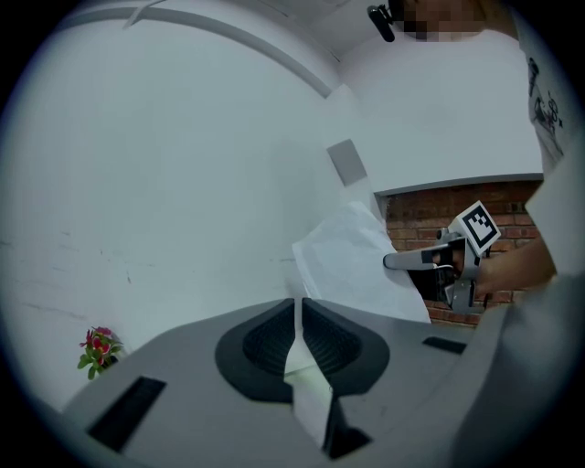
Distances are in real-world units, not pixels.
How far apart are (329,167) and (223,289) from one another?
0.722m

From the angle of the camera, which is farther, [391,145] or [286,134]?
[391,145]

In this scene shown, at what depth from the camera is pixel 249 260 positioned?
400mm

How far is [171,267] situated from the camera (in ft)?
0.865

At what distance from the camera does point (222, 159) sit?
0.352m

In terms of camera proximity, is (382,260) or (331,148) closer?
(382,260)

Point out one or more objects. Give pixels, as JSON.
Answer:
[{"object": "paper", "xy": [353, 265]}]

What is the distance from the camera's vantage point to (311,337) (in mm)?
91

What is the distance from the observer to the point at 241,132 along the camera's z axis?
38.7cm

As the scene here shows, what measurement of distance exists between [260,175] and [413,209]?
2.633 ft

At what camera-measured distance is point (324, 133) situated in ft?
2.262

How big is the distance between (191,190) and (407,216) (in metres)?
0.972

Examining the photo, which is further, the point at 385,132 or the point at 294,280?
the point at 385,132

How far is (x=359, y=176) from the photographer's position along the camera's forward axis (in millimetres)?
679

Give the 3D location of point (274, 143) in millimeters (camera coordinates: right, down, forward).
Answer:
(-78, -336, 471)

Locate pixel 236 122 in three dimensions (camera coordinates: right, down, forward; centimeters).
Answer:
(-20.0, -37.3, 37.3)

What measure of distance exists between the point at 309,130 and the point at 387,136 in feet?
1.471

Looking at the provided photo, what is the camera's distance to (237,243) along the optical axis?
0.378m
